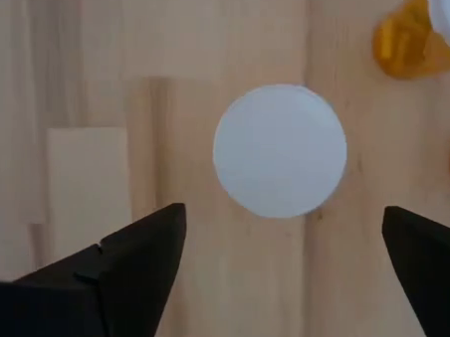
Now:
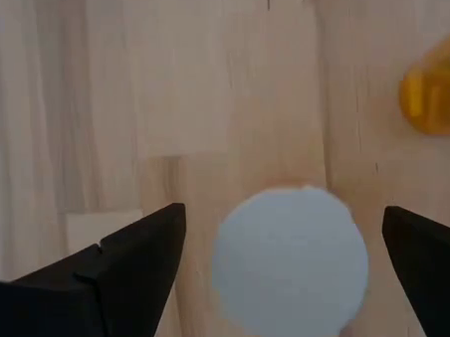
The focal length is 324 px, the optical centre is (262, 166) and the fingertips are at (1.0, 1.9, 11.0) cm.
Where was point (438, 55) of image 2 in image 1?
[409, 3]
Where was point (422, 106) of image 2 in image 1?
[392, 50]
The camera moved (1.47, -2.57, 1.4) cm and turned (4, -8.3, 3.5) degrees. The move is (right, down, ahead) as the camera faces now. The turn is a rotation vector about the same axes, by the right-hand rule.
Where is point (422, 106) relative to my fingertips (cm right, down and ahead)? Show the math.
In image 1: (392, 50)
Lens distortion: small
Corrected for the turn = (392, 50) rotated by (-4, 8.3, -3.5) degrees = (439, 58)
Disparity in y = 58 - 106 = -48 px
Pixels from centre = 58 - 166 = -108 px
Depth = (focal length * move down - pixels from centre * move ahead) / disparity = (324 * (-2.57) - (-108) * 1.4) / (-48) = (-832.68 - (-151.2)) / (-48) = -681.48 / (-48) = 14.2 cm
Right of the camera = (x - centre x) * depth / focal length = (422 - 262) * 14.2 / 324 = 7.0 cm
Down from the camera = (y - centre y) * depth / focal length = (106 - 166) * 14.2 / 324 = -2.6 cm
Offset = (right, down, depth) - fingertips = (7.0, -2.6, 14.2) - (1.0, 1.9, 11.0) = (6.0, -4.5, 3.2) cm
Between the fingers? no
